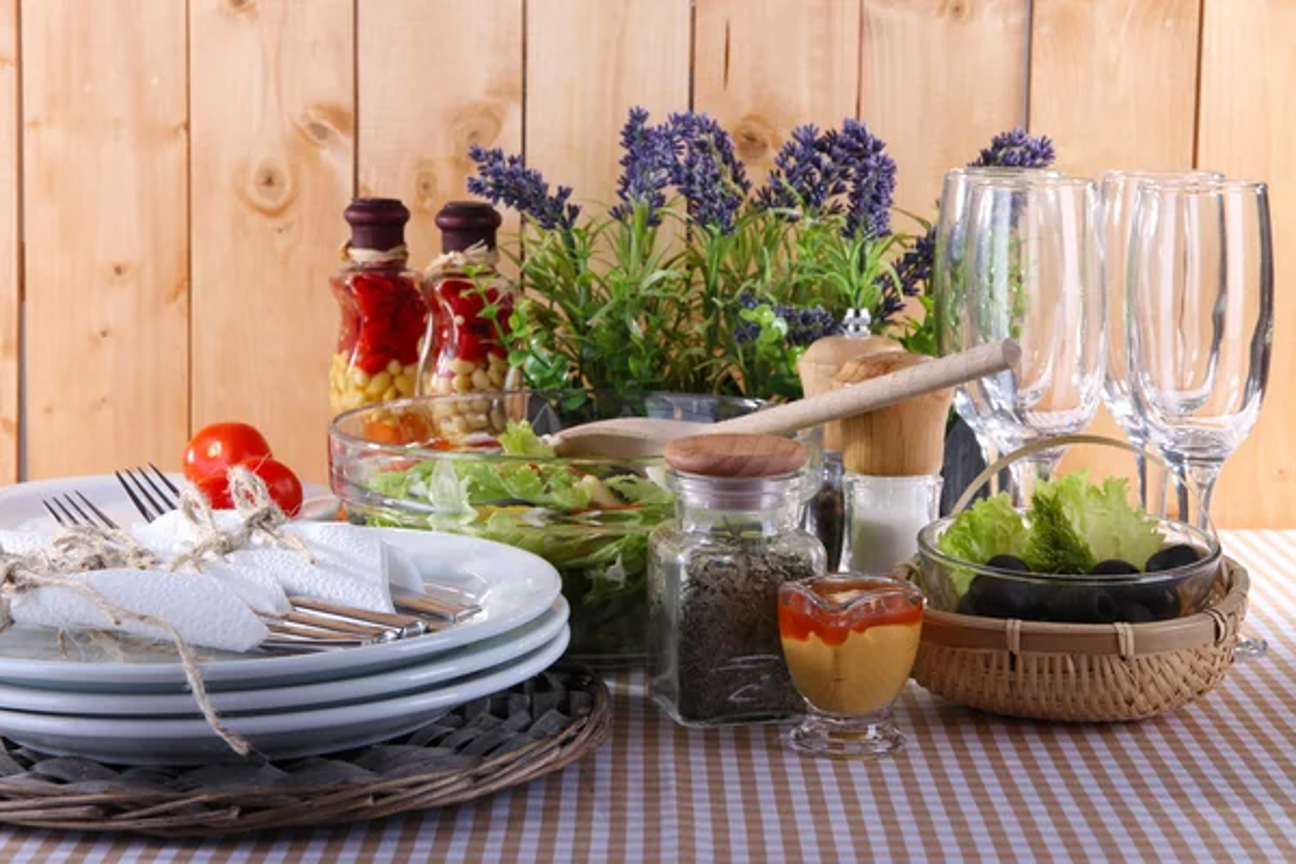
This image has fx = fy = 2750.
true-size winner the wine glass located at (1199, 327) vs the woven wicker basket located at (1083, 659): The wine glass
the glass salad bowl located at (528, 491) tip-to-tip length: 21.7cm
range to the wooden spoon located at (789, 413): 119.3cm
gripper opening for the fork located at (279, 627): 2.0cm
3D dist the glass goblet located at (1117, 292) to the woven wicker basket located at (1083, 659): 22.7cm
